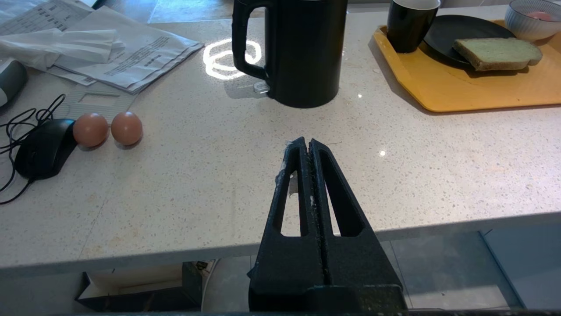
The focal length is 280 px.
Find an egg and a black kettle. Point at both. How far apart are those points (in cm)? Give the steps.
Egg: at (125, 124), depth: about 42.7 cm
Black kettle: at (304, 22), depth: about 39.3 cm
Gap in the image plane: about 30.3 cm
Depth gap = 42.7 - 39.3 = 3.4 cm
Straight-line distance = sqrt(gap in the image plane^2 + depth gap^2) = sqrt(30.3^2 + 3.4^2) = 30.5 cm
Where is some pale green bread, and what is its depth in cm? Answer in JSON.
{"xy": [493, 54], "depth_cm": 54.5}
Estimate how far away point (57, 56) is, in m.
0.567
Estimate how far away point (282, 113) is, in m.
0.491
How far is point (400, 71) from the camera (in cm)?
52.4
